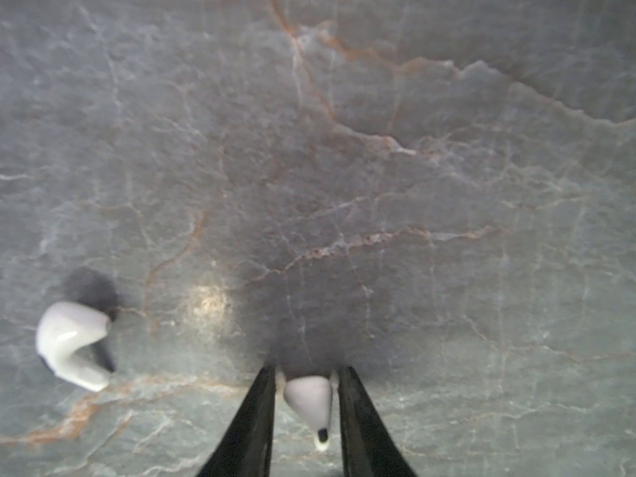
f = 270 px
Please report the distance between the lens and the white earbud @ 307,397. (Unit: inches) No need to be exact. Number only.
4
